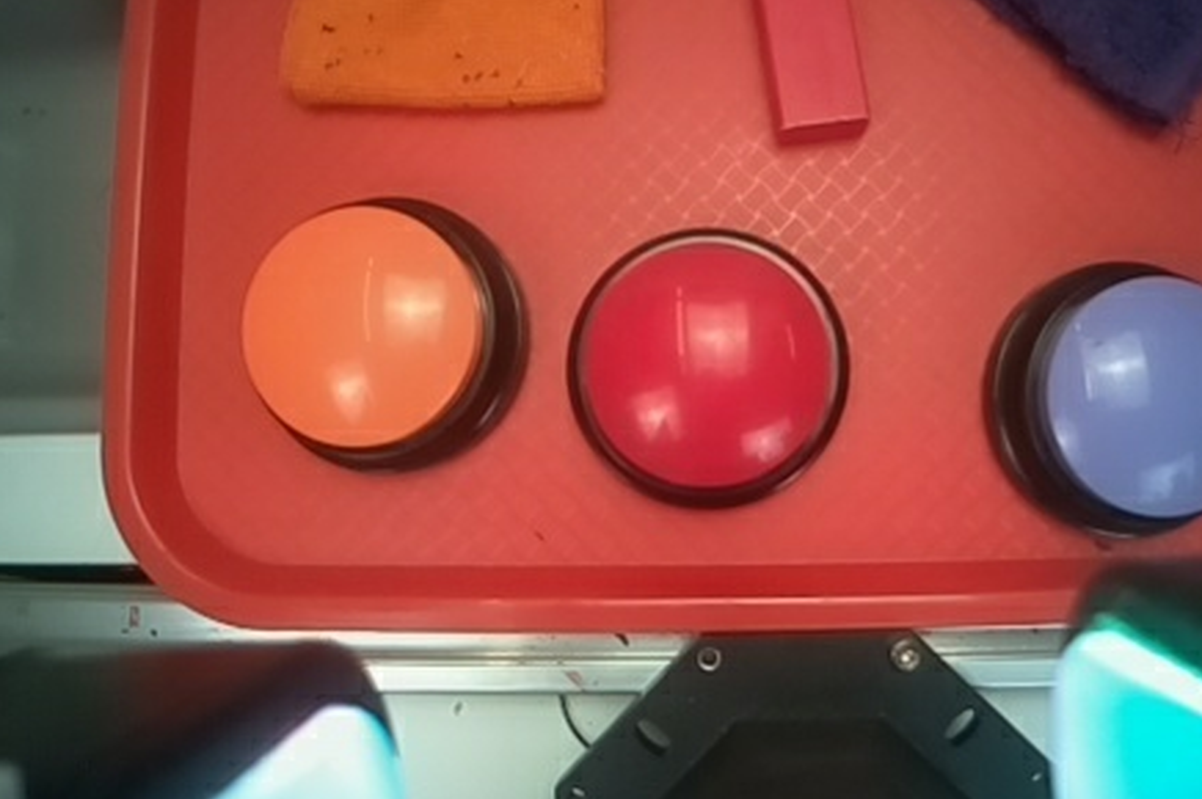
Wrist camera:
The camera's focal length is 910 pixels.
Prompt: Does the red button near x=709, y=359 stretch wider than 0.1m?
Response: No.

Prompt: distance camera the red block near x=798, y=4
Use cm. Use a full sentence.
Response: The estimated depth of the red block near x=798, y=4 from the camera is 28.3cm.

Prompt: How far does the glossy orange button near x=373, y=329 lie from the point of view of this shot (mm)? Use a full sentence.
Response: In camera coordinates, the glossy orange button near x=373, y=329 has a depth of 257mm.

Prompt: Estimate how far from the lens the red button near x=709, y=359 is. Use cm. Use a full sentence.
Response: Measured from the camera, the red button near x=709, y=359 is 25.6cm away.

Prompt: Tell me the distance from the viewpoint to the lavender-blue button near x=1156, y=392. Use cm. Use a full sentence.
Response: Along the camera's viewing axis, the lavender-blue button near x=1156, y=392 is 25.8cm out.

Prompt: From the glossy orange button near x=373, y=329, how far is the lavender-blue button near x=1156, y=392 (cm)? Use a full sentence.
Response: A string stretched from the glossy orange button near x=373, y=329 to the lavender-blue button near x=1156, y=392 would measure 22.4cm.

